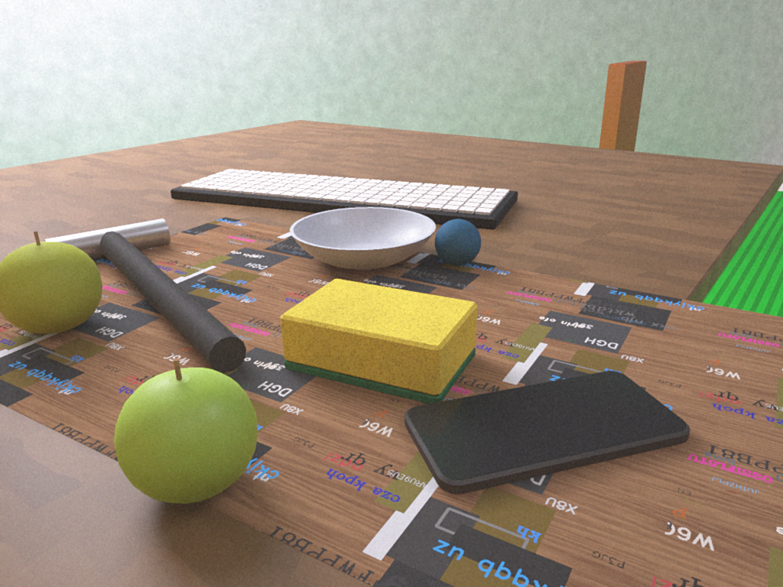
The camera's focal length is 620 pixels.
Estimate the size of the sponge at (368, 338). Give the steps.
Physical span ≈ 12.6 cm
Edge pixels: (281, 324), (473, 356)
Span in pixels = √((473 - 281)² + (356 - 324)²) = 195 px
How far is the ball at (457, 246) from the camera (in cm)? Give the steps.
Physical span ≈ 4.1 cm
Edge pixels: (457, 219), (457, 265)
Span in pixels = 265 - 219 = 46 px
Depth = focal length · physical span / span in pixels = 620 · 4.1 / 46 = 55.3 cm
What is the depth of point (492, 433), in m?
0.32
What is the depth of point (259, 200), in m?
0.77
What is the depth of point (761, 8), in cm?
379.0
